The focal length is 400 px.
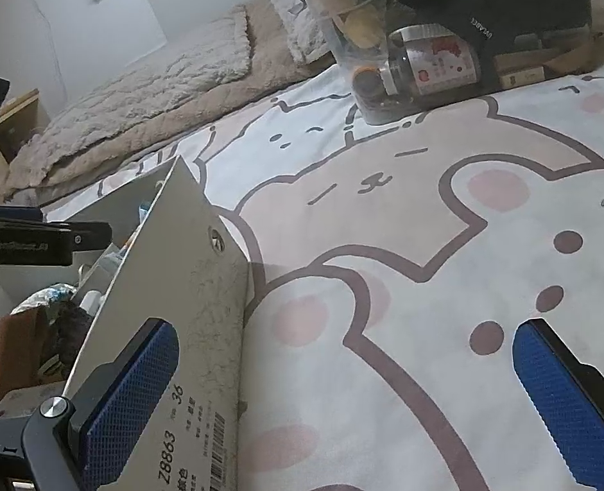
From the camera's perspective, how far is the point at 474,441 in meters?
0.153

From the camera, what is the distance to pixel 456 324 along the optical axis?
0.209 m

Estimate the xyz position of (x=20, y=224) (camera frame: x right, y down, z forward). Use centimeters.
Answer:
(-15.6, -0.7, 17.8)

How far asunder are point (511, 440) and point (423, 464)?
0.041 meters

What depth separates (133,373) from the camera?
8.9 centimetres

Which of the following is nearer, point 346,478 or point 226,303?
point 346,478

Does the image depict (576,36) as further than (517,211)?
Yes

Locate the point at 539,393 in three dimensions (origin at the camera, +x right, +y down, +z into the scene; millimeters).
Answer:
(61, 41, 86)

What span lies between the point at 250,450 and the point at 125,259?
0.124m

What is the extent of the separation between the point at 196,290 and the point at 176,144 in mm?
566

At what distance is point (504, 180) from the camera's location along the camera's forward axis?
282 mm

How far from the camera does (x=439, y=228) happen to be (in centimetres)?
27.7

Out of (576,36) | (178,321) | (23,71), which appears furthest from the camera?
(23,71)

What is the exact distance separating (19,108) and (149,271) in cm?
135.0

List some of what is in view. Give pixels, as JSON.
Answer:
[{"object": "clear plastic bin", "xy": [446, 22]}]

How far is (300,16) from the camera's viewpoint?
78.9 cm

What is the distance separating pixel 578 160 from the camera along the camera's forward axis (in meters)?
0.253

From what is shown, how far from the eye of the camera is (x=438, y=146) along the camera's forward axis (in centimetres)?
36.8
